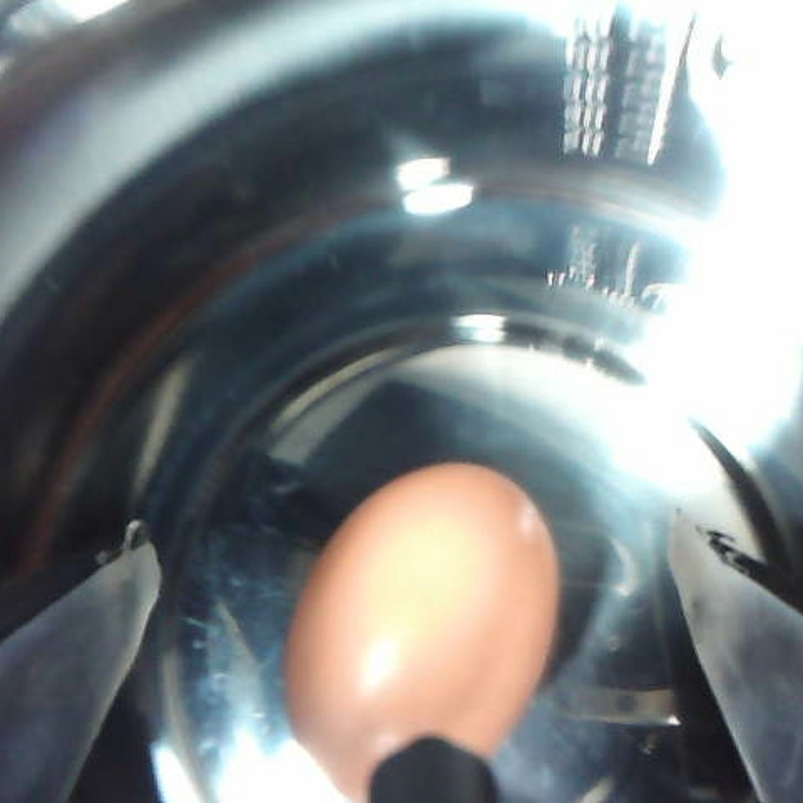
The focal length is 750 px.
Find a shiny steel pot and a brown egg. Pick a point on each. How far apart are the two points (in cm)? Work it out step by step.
Shiny steel pot: at (290, 251), depth ≈ 16.2 cm
Brown egg: at (422, 619), depth ≈ 11.3 cm
Offset across the image ≈ 7.1 cm
Depth offset = 16.2 − 11.3 = 4.9 cm
Distance = √(offset across the image² + depth offset²) = √(7.1² + 4.9²) = 8.6 cm
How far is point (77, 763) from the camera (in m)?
0.106
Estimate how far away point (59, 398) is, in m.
0.150
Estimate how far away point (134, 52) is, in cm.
11.6
